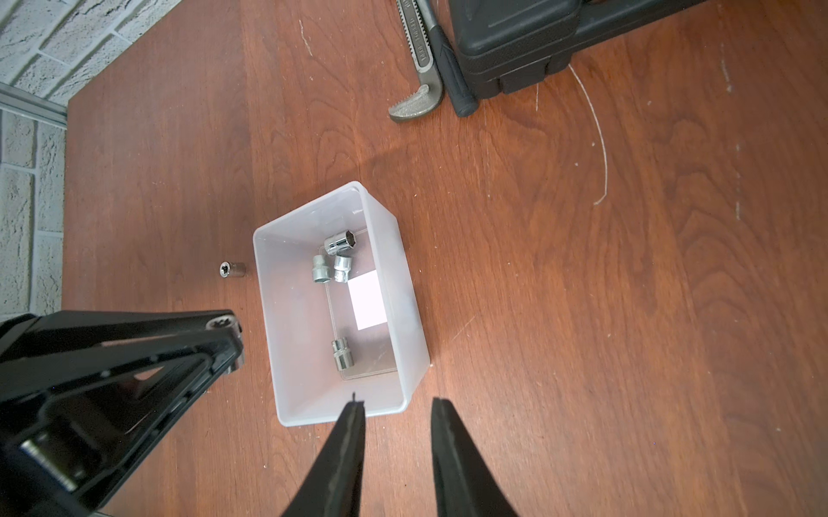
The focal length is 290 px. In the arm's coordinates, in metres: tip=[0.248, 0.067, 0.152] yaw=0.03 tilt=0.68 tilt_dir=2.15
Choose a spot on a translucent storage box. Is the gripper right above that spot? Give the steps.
Translucent storage box: at (366, 311)
Going straight down, the gripper lands at: (474, 341)
Offset right in the image ≈ -0.097 m
Offset up in the image ≈ 0.019 m
Image right, in the arm's axes = (cos(yaw), sin(yaw)) = (cos(0.03), sin(0.03)) = (1.000, 0.030)
Image up, in the arm's axes = (-sin(yaw), cos(yaw)) = (-0.030, 1.000)
Move = offset right × image right + offset up × image up = -0.097 × (1.000, 0.030) + 0.019 × (-0.030, 1.000) = (-0.098, 0.016) m
Goal = tip + move = (0.248, 0.067) + (-0.098, 0.016) = (0.150, 0.083) m
Length of the move = √((-0.098)² + 0.016²) = 0.099 m
Lined up (within 0.02 m)? 0.099 ≥ 0.02, so no
